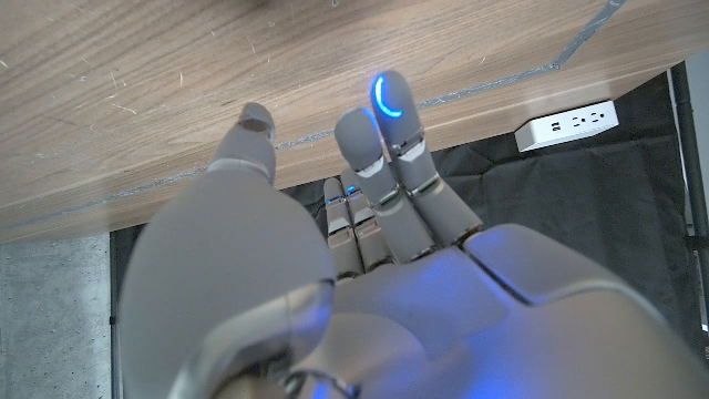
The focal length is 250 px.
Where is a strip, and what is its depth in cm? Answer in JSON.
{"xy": [565, 120], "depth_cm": 46.2}
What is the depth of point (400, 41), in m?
0.21
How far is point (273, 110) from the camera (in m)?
0.27
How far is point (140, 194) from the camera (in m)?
0.47
